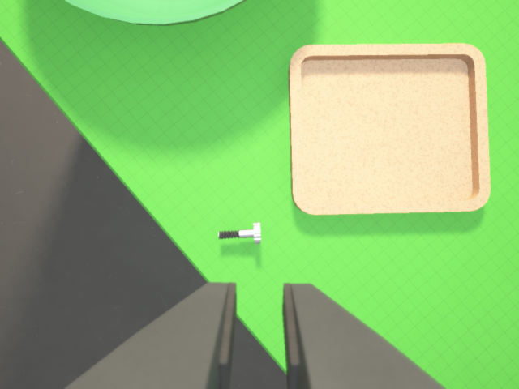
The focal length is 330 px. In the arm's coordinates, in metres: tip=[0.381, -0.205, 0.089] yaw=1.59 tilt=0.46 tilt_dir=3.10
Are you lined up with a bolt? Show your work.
Bolt: at (242, 233)
Where the gripper would land: (255, 249)
Error right in the image ≈ -0.009 m
Error up in the image ≈ 0.011 m
Image right, in the arm's axes = (cos(yaw), sin(yaw)) = (cos(1.59), sin(1.59)) = (-0.019, 1.000)
Image up, in the arm's axes = (-sin(yaw), cos(yaw)) = (-1.000, -0.019)
Move = error right × image right + error up × image up = -0.009 × (-0.019, 1.000) + 0.011 × (-1.000, -0.019) = (-0.011, -0.009) m
Target = tip + move = (0.381, -0.205) + (-0.011, -0.009) = (0.370, -0.214) m
Length of the move = √((-0.011)² + (-0.009)²) = 0.014 m
Lined up (within 0.02 m)? 0.014 < 0.02, so yes
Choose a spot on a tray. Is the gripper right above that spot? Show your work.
Tray: at (388, 128)
Where the gripper would land: (255, 249)
Error right in the image ≈ 0.091 m
Error up in the image ≈ 0.085 m
Image right, in the arm's axes = (cos(yaw), sin(yaw)) = (cos(1.59), sin(1.59)) = (-0.019, 1.000)
Image up, in the arm's axes = (-sin(yaw), cos(yaw)) = (-1.000, -0.019)
Move = error right × image right + error up × image up = 0.091 × (-0.019, 1.000) + 0.085 × (-1.000, -0.019) = (-0.087, 0.089) m
Target = tip + move = (0.381, -0.205) + (-0.087, 0.089) = (0.294, -0.116) m
Length of the move = √((-0.087)² + 0.089²) = 0.124 m
Lined up (within 0.02 m)? 0.124 ≥ 0.02, so no
